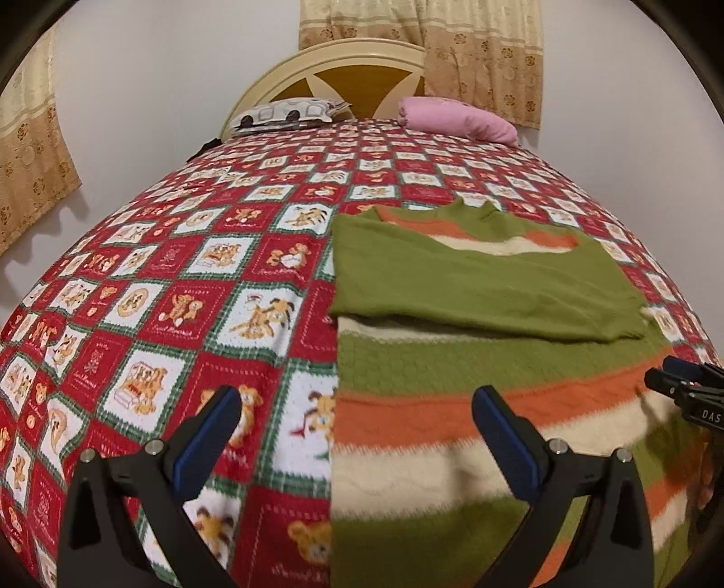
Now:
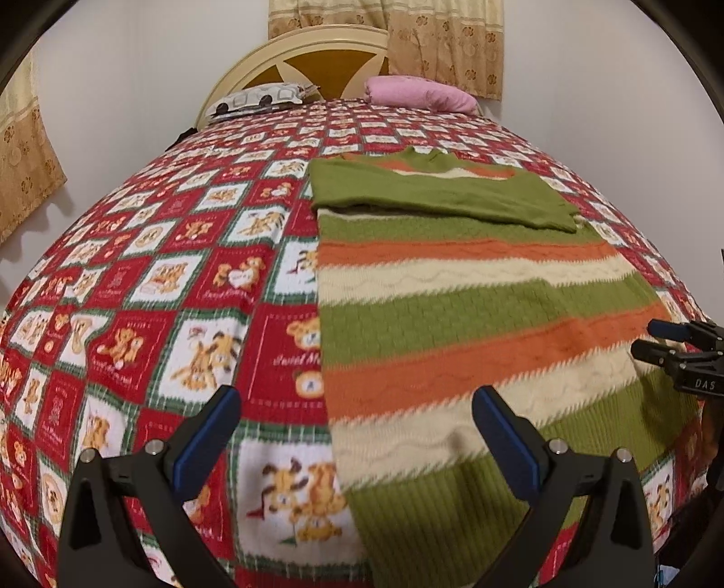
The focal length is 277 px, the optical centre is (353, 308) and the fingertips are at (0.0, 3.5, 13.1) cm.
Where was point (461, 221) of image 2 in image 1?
[530, 343]
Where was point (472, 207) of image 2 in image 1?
[544, 322]
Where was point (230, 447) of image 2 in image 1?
out of view
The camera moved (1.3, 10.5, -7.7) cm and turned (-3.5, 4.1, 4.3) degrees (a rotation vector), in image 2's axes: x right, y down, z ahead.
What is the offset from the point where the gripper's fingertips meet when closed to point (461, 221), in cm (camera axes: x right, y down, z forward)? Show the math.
In image 1: (530, 343)
Lens distortion: too large to triangulate
Depth ~ 27.9 cm
Right of the camera ~ 12.0 cm
Down from the camera ~ -9.6 cm
From the fingertips = (right, down, depth) - fingertips = (12.0, -9.6, 27.9) - (0.0, 3.5, 13.1) = (12.0, -13.1, 14.8) cm
Between the fingers? no
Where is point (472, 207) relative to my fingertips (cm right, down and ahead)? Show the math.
In image 1: (544, 322)
Lens distortion: too large to triangulate
Depth ~ 28.8 cm
Right of the camera ~ 14.0 cm
Down from the camera ~ -11.8 cm
From the fingertips = (right, down, depth) - fingertips = (14.0, -11.8, 28.8) - (0.0, 3.5, 13.1) = (14.0, -15.3, 15.7) cm
Between the fingers? no
